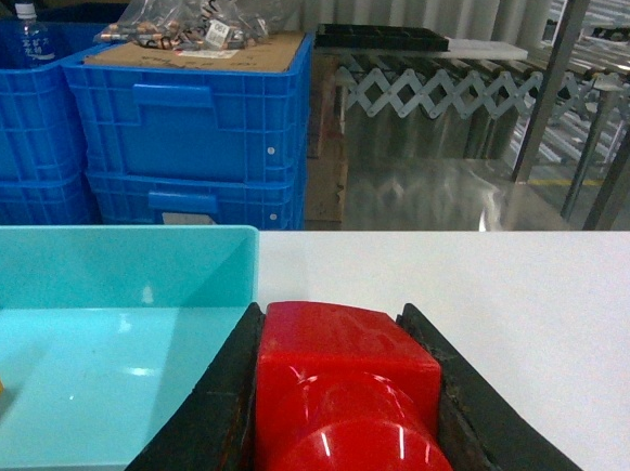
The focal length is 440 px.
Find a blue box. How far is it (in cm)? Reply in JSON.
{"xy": [7, 118], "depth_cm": 57.5}
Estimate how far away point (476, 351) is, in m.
0.443
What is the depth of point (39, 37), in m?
0.838
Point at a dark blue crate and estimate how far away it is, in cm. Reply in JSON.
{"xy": [172, 123], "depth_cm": 60.3}
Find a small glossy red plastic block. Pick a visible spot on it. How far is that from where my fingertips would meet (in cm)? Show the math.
Where the fingertips would meet: pixel (326, 321), depth ≈ 10.1 cm
Small glossy red plastic block: pixel (349, 387), depth ≈ 6.9 cm
Ahead = object depth − fingertip depth = 6.9 − 10.1 = -3.2 cm
Right of the fingertips ≈ 0.1 cm
Down from the fingertips ≈ 0.3 cm
Total distance = √(ahead² + right² + down²) = √((-3.2)² + 0.1² + 0.3²) = 3.2 cm
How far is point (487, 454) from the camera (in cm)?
6.3
